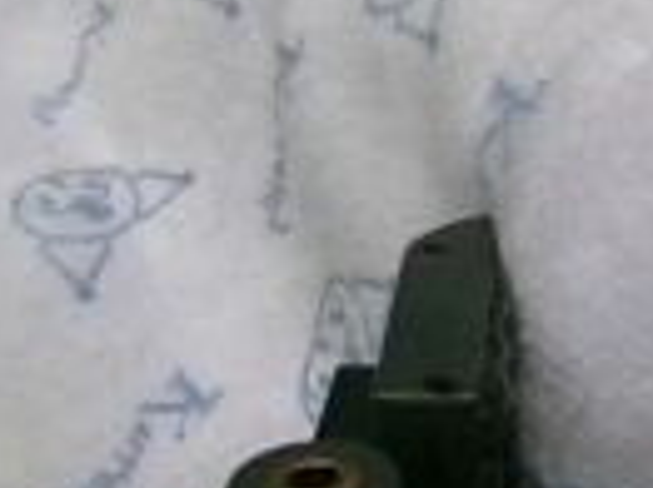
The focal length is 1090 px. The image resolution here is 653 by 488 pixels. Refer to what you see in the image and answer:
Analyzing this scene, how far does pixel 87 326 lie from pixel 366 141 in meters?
0.049

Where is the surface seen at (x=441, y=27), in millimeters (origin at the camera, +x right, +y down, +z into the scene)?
(14, -25, 126)

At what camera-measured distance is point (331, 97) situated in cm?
14.6

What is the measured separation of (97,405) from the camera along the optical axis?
147 millimetres

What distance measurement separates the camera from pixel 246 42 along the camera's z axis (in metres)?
0.172

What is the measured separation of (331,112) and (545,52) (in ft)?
0.157

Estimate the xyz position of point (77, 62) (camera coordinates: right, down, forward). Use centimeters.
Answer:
(-4.1, -3.1, 19.5)

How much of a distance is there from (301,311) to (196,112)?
0.045 m

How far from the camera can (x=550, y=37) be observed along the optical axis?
0.337 feet

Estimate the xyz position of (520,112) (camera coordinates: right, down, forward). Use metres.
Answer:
(0.019, -0.013, 0.101)

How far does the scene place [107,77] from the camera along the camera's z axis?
18.9 centimetres

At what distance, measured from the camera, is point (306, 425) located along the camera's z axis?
13.0 cm

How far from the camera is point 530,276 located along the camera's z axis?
0.091 meters

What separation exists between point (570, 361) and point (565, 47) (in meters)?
0.031

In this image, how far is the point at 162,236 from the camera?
0.165 metres

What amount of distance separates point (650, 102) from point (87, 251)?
0.102 metres

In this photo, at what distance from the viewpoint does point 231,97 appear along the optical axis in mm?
171
